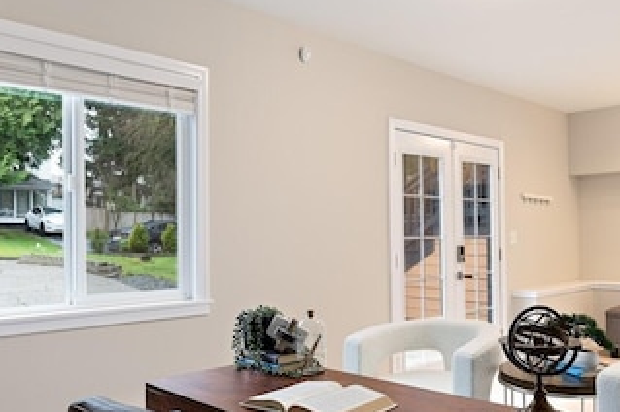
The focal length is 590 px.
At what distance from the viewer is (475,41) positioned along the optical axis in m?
3.99

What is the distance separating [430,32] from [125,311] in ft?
8.21

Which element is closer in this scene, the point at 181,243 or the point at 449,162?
the point at 181,243

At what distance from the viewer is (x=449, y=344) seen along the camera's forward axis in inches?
119

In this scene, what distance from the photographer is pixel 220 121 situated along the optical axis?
3297 mm

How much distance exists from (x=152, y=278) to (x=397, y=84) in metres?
2.29

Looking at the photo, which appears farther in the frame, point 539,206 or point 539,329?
point 539,206

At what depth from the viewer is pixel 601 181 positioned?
6.31 metres

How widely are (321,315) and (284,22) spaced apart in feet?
5.98

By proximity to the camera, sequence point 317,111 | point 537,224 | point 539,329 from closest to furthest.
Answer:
point 539,329, point 317,111, point 537,224

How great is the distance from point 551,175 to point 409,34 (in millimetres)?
2986

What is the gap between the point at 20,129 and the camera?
2.77 metres

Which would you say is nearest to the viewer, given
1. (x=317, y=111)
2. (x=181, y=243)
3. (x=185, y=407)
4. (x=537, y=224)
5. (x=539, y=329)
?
(x=539, y=329)

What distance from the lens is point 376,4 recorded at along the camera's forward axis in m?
3.39

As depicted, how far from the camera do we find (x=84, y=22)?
9.35ft

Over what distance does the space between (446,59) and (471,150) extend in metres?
0.95

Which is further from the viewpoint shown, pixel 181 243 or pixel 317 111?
pixel 317 111

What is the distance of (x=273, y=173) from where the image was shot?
139 inches

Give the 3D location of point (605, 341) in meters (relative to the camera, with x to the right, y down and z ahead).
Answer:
(1.23, 0.56, 2.33)

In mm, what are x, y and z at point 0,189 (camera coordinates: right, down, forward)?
(-1342, -66, 2714)

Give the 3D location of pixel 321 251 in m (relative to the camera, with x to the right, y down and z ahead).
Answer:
(0.08, 0.29, 3.76)

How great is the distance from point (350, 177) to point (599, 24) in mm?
1839

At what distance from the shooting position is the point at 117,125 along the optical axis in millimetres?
3036
